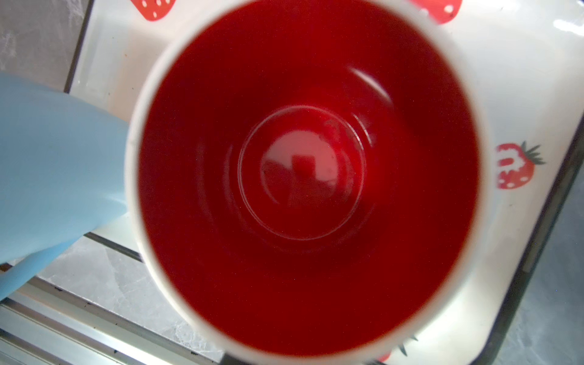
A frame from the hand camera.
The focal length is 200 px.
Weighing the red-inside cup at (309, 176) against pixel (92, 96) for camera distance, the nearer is the red-inside cup at (309, 176).
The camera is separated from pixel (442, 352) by 15 centimetres.
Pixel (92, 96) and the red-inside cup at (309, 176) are 19 centimetres apart.
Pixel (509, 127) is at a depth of 15 centimetres.
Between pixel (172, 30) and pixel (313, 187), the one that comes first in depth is pixel (313, 187).
